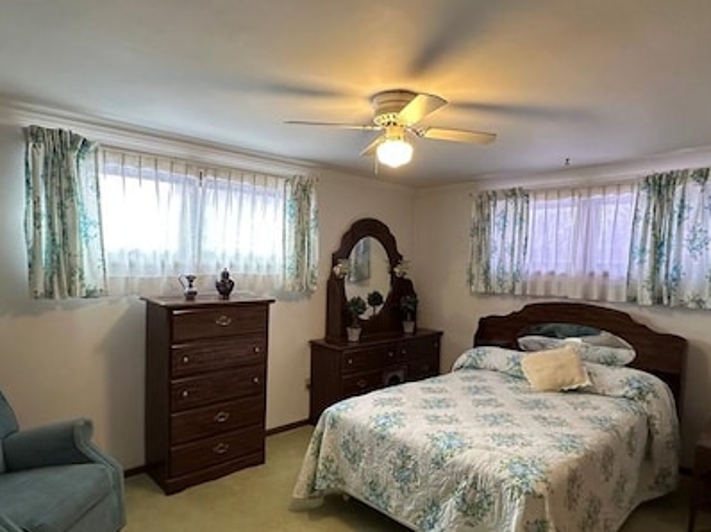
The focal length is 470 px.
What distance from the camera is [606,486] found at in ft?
7.55

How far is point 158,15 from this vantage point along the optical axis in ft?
5.60

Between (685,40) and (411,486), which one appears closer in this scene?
(685,40)

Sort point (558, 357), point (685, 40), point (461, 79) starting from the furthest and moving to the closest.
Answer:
1. point (558, 357)
2. point (461, 79)
3. point (685, 40)

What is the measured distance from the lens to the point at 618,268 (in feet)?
12.3

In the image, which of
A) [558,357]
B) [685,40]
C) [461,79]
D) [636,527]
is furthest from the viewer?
[558,357]

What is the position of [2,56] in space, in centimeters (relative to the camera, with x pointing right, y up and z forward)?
(-151, 89, 209)

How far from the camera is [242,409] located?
132 inches

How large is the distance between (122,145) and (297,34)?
1.92m

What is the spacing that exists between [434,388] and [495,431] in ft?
2.55

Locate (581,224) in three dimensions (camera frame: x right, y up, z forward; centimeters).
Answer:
(189, 33, 397)

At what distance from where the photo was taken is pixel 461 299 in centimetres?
480

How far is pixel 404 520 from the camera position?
2.31m

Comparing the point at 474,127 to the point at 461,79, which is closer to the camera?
the point at 461,79

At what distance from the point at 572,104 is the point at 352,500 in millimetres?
2621

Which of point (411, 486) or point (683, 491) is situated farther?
point (683, 491)

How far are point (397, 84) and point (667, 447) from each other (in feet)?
8.96

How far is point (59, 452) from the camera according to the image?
7.75 ft

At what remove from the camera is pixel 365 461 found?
8.30ft

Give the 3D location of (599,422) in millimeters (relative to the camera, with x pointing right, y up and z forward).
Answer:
(1353, -875, 2555)

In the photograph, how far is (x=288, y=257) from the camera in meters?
4.03

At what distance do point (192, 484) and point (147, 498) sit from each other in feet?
0.91

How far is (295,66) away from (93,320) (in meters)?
2.17
